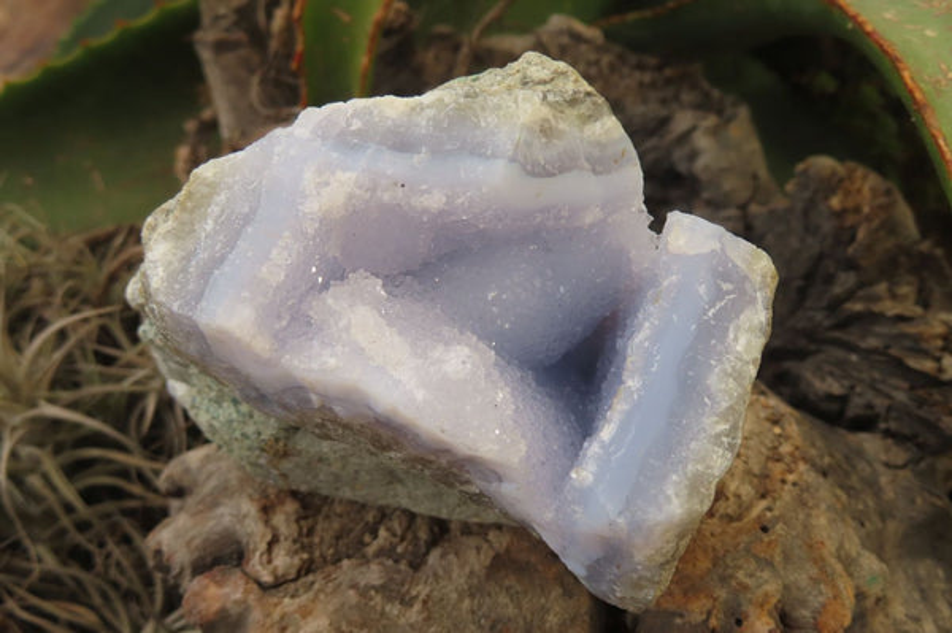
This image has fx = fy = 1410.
Tell me how far into the scene the point at (234, 227) sits, measured from the camera. A rough figure will do.
=> Approximately 23cm.
Checking: how far is the mineral specimen at (467, 321) from my camera right now? A rough figure will do.
=> Approximately 24cm.
Quick one: depth of the point at (659, 464)? A rough figure will do.
=> Approximately 22cm.
Which is more close to camera, the point at (340, 303) or the point at (900, 449)?
=> The point at (340, 303).
